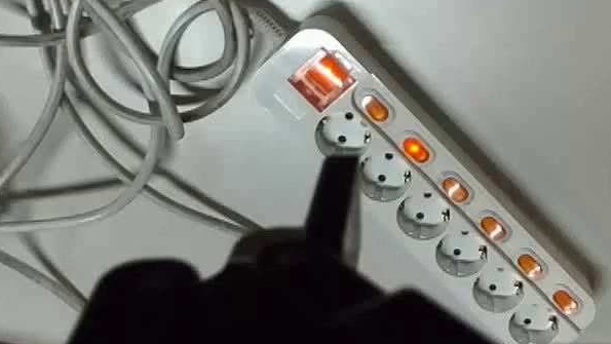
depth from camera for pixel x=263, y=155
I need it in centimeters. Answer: 59.2
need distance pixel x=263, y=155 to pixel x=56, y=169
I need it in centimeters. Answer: 16.3
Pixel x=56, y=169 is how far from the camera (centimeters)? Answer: 62.7
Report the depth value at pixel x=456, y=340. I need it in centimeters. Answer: 9.0
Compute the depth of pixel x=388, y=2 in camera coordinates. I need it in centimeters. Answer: 52.1
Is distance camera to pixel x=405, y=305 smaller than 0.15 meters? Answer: yes
